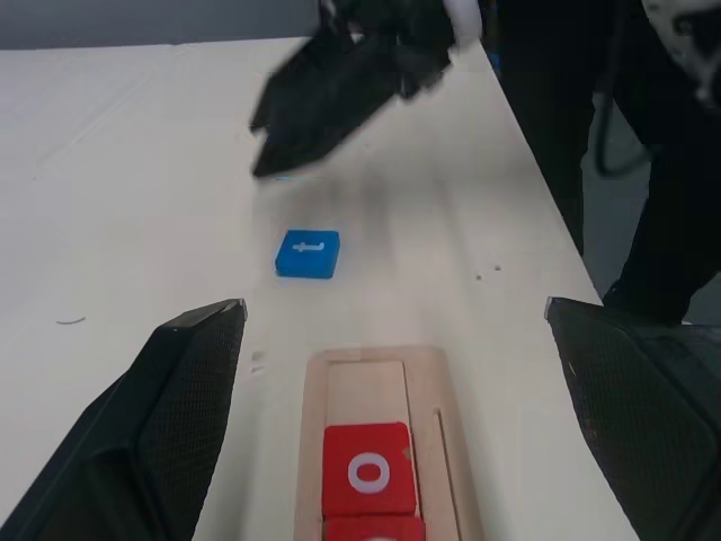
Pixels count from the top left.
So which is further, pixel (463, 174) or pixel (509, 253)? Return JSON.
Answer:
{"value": "pixel (463, 174)"}
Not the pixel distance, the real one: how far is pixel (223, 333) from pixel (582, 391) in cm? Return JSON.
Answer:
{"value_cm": 7.3}
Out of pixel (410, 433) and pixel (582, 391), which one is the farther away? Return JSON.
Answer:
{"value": "pixel (410, 433)"}
